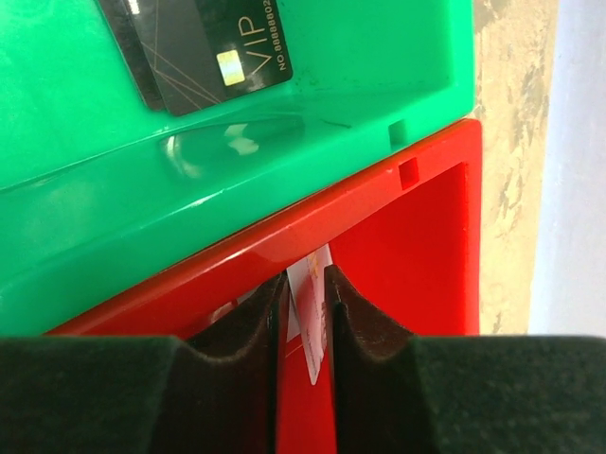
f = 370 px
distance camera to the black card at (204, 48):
5.0 inches.
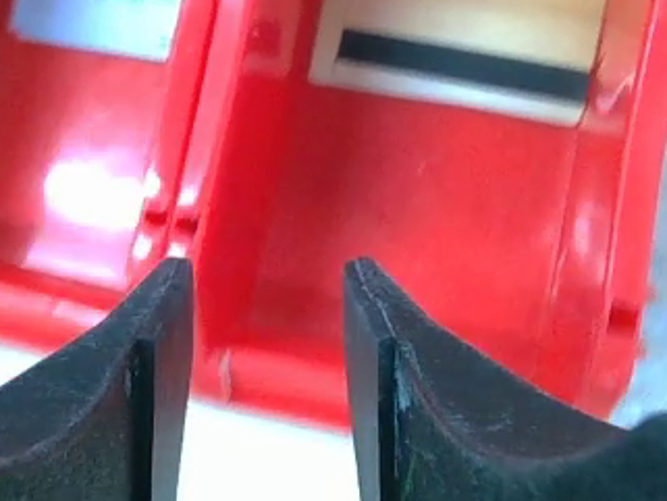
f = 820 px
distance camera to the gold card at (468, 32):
11.1 inches.
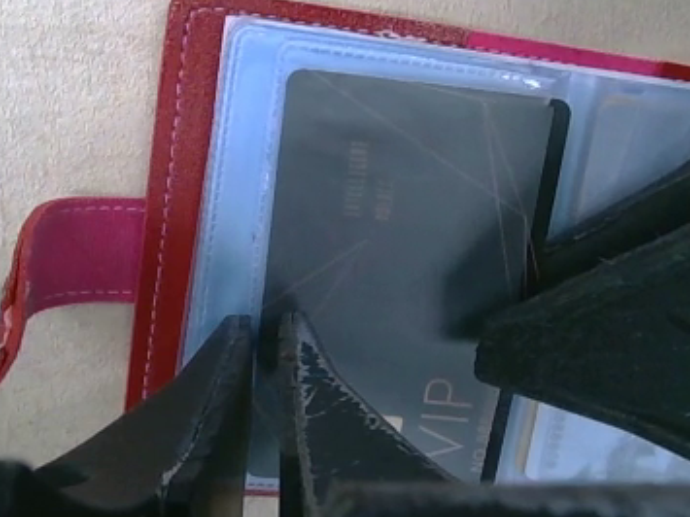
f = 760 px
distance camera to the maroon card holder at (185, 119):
5.5 inches.
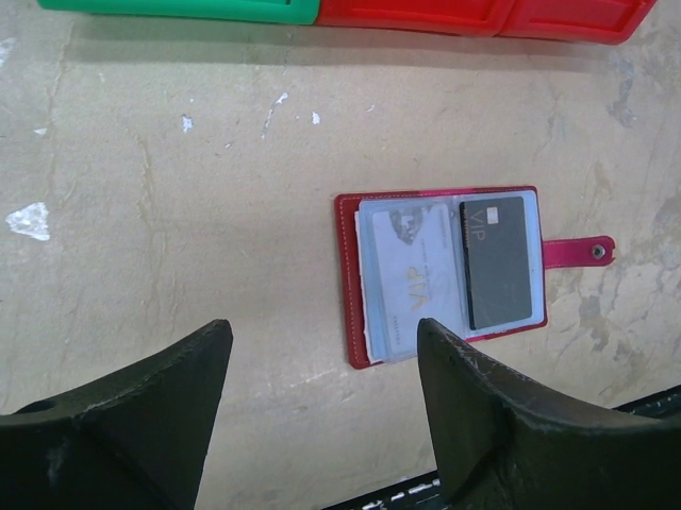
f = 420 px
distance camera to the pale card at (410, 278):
10.0 inches.
